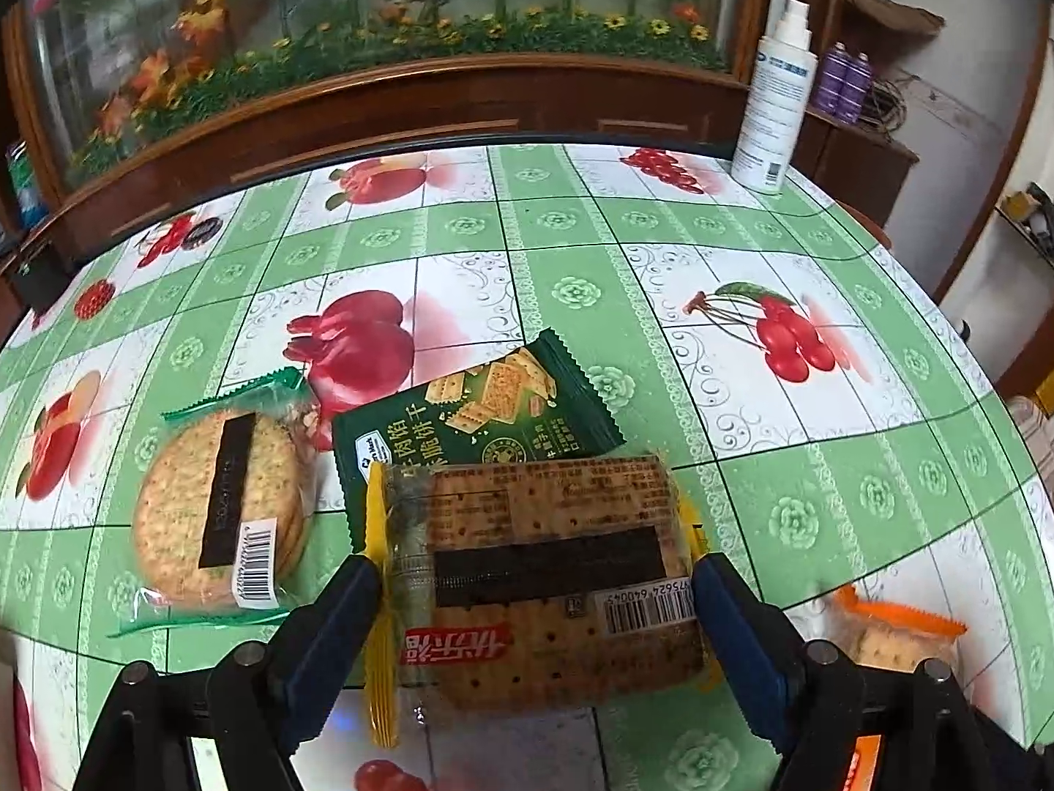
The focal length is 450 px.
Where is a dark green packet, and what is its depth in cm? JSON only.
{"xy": [530, 404], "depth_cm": 15.1}
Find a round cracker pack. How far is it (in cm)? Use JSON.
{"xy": [225, 497], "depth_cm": 11.9}
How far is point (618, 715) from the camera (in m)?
0.105
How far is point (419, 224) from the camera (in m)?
0.230
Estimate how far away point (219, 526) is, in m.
0.112
